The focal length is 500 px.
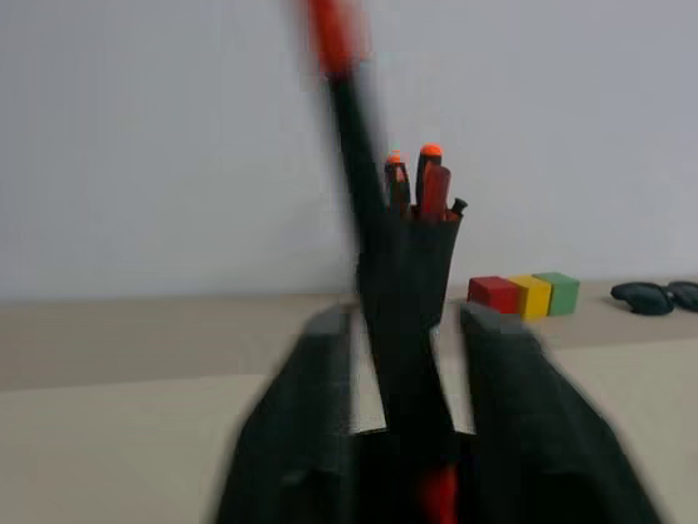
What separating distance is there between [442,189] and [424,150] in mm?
47

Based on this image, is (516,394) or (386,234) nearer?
(516,394)

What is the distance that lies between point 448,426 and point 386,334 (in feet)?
0.077

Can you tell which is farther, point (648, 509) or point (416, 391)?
point (416, 391)

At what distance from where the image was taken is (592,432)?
0.064 metres

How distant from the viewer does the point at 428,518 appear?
10.2cm

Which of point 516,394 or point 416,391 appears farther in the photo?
point 416,391

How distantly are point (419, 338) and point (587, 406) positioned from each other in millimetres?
40

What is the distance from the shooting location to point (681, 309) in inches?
23.94

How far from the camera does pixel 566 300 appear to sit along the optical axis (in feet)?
1.884

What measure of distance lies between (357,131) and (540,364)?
0.057 m

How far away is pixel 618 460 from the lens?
6.2cm

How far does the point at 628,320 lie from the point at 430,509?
1.844 ft

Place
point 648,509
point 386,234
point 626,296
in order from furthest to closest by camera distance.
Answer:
point 626,296
point 386,234
point 648,509

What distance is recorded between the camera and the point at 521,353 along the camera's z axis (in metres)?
0.077

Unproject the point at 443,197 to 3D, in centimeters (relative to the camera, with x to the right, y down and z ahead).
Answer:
(9.1, -6.3, 48.2)

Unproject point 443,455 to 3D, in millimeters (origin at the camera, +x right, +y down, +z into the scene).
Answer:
(20, 40, 102)

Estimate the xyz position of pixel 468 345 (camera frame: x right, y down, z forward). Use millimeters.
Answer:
(21, 15, 88)

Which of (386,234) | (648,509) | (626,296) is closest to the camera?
(648,509)

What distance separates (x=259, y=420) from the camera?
70 mm

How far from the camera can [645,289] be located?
603 mm

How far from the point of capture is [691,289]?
61.7cm

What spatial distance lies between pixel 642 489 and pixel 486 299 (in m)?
0.508
